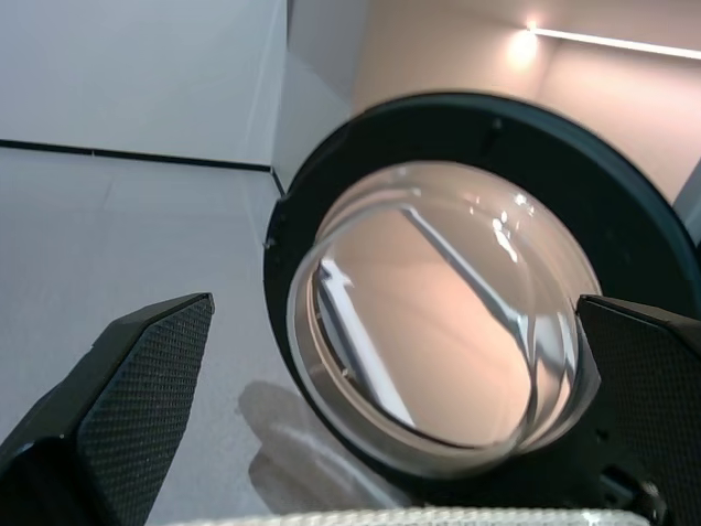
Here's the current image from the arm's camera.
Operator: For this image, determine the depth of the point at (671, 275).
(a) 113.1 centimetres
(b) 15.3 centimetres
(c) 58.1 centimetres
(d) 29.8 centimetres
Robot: (d)
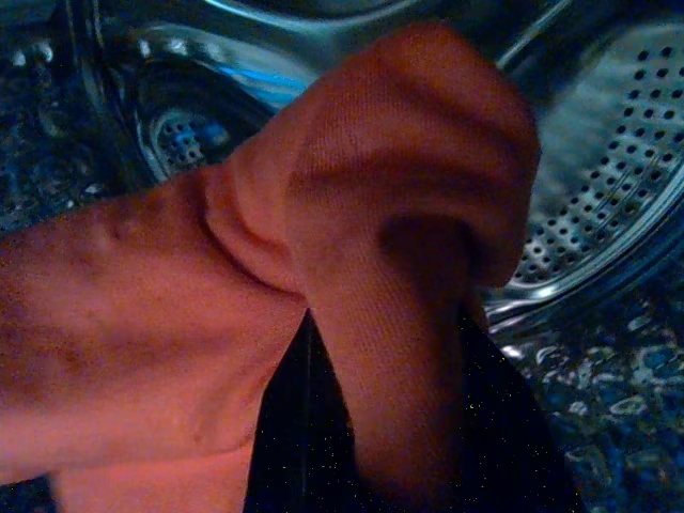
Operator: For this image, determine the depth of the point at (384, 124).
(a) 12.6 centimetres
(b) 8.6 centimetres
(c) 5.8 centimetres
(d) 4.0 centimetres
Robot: (b)
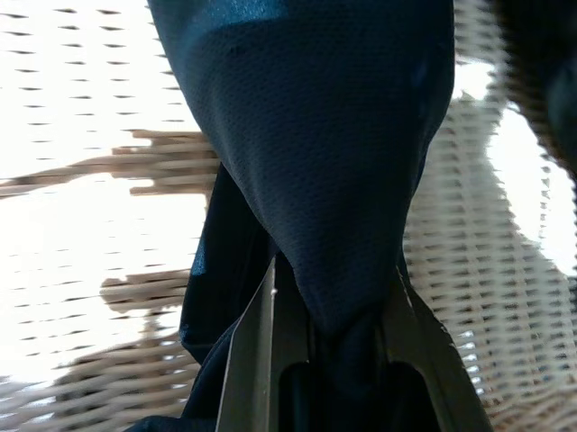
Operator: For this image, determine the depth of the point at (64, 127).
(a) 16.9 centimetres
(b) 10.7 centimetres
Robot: (b)
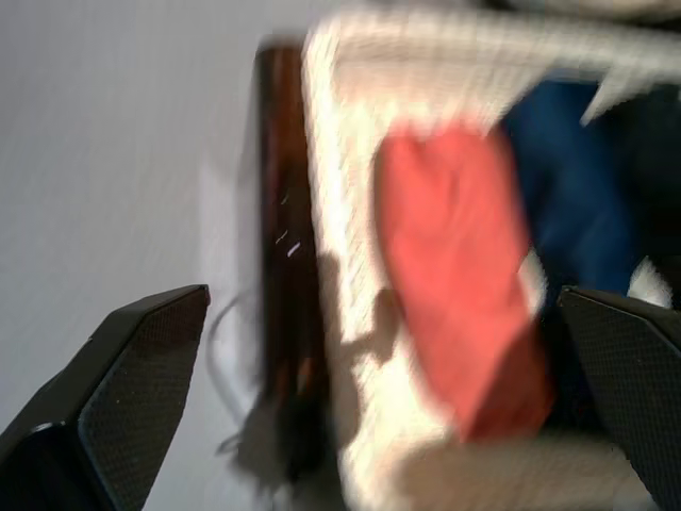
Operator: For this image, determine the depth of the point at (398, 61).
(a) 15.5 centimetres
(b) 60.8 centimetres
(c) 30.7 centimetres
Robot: (c)
